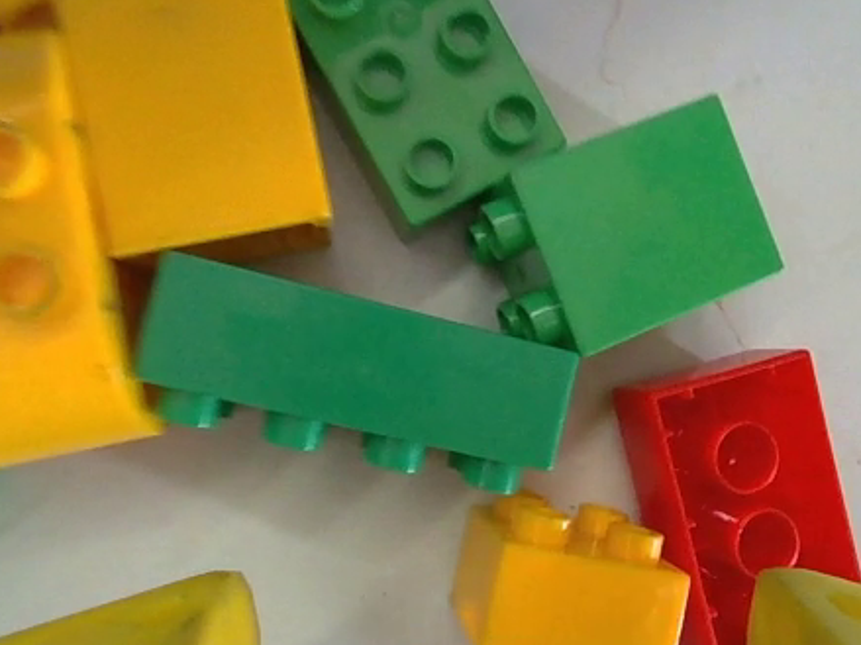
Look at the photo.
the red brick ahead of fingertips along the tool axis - 1.7 inches
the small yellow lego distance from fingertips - 1.1 inches
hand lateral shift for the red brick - Right: 1.7 inches
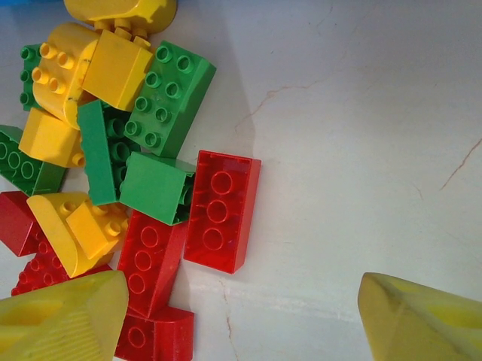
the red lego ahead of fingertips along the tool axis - 2.8 inches
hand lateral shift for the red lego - Left: 0.5 inches
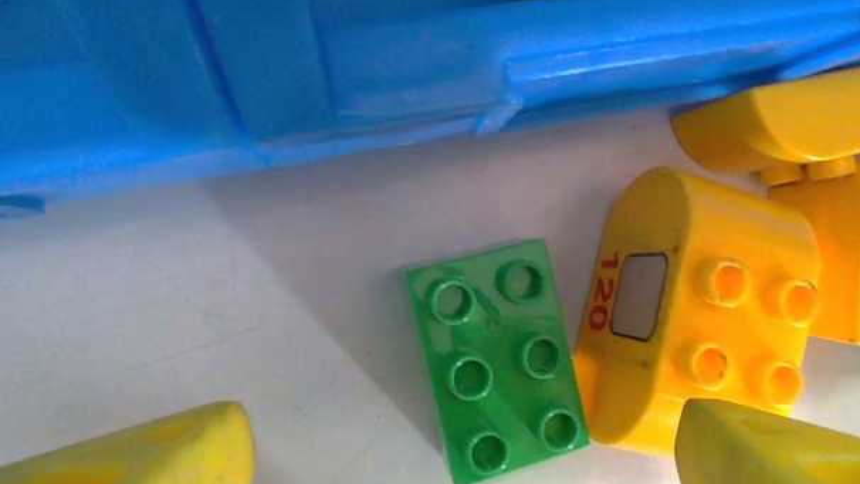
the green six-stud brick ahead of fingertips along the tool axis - 1.0 inches
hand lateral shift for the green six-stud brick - Right: 0.3 inches
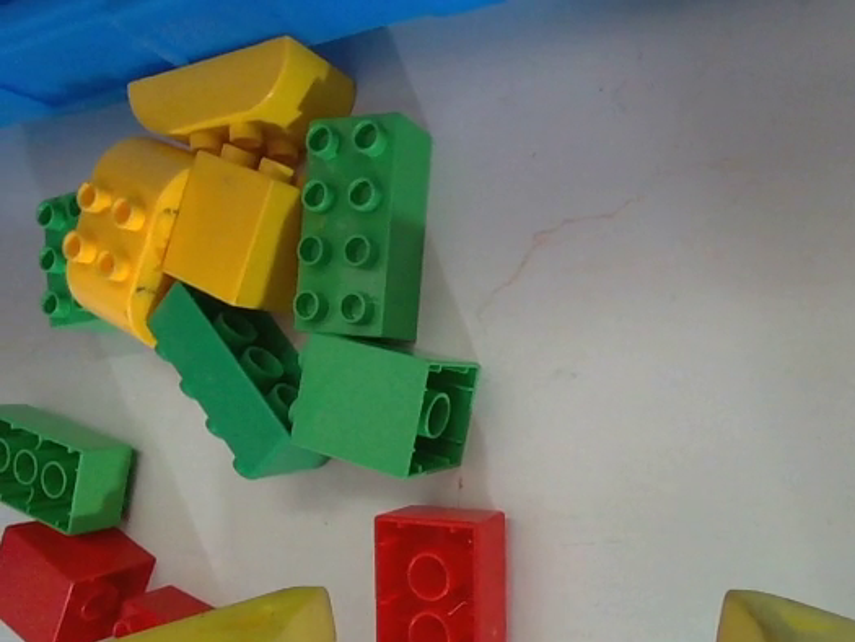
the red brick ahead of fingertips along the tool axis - 2.2 inches
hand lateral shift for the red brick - Left: 0.9 inches
